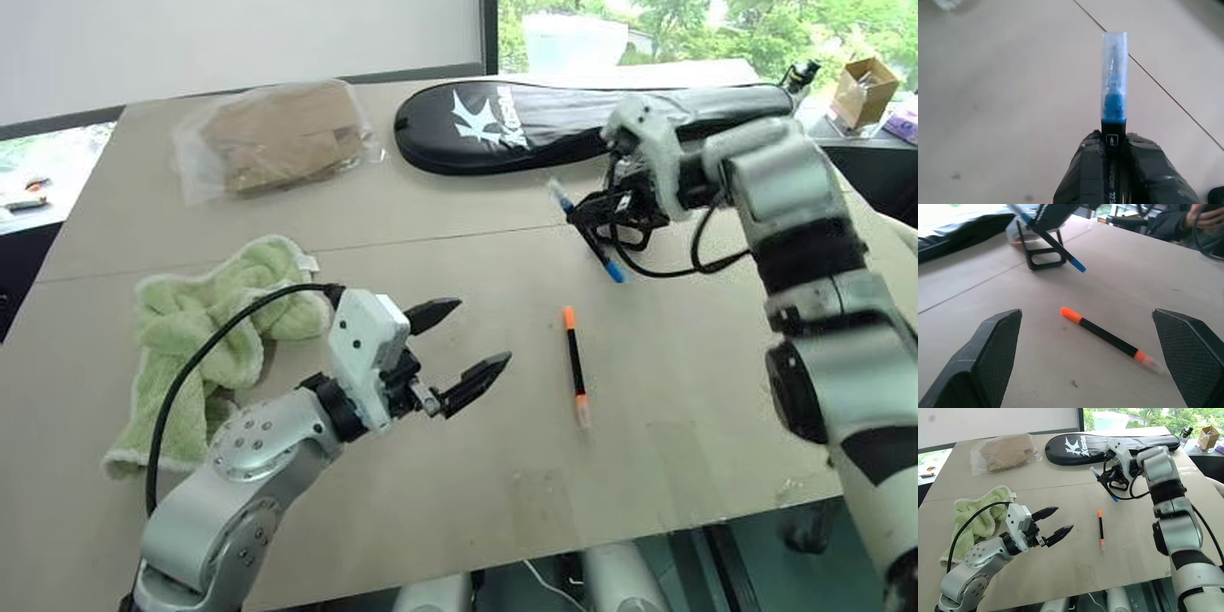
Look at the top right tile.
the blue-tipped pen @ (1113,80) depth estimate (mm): 91
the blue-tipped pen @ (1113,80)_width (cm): 1.0
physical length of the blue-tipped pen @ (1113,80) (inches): 1.5
